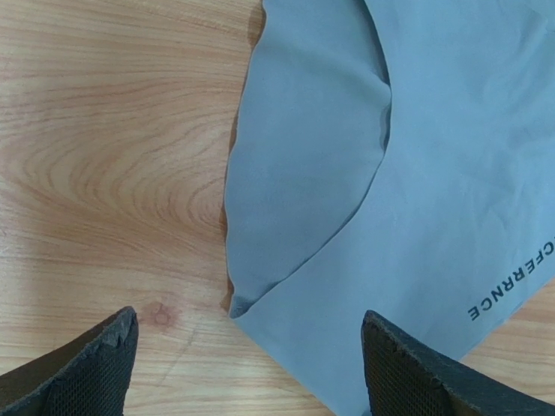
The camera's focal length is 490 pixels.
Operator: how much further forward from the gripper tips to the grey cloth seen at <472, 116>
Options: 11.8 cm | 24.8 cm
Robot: 11.8 cm
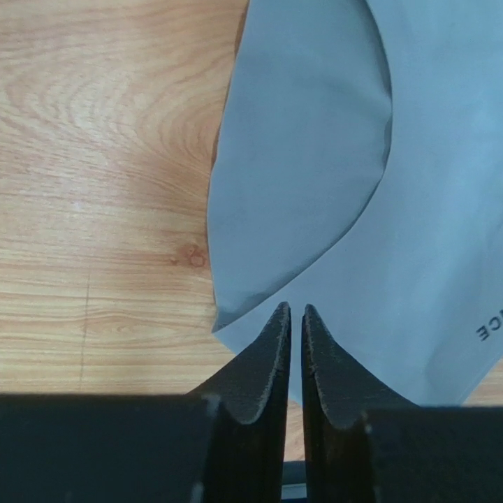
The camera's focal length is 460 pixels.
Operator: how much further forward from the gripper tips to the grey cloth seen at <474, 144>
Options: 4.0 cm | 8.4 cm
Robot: 8.4 cm
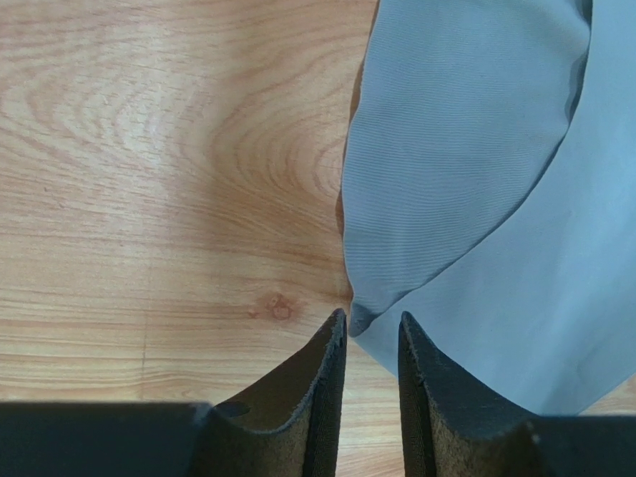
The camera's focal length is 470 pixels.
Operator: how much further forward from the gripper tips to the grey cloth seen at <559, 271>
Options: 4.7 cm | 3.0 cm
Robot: 3.0 cm
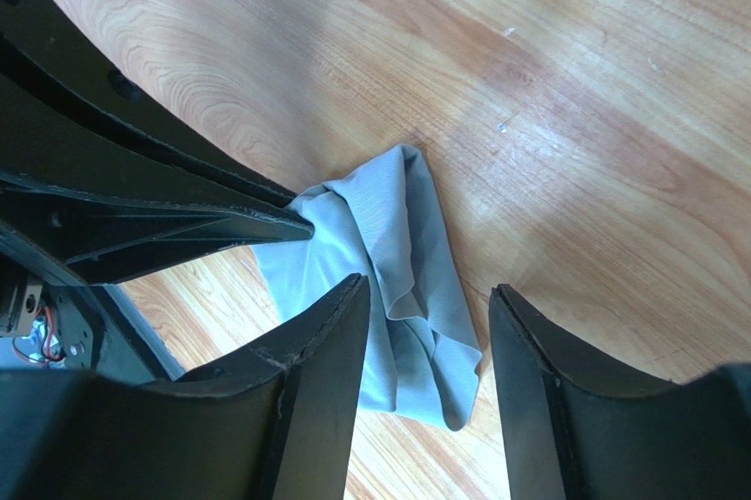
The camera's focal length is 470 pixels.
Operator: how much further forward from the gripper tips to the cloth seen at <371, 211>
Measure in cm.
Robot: 2.0 cm.
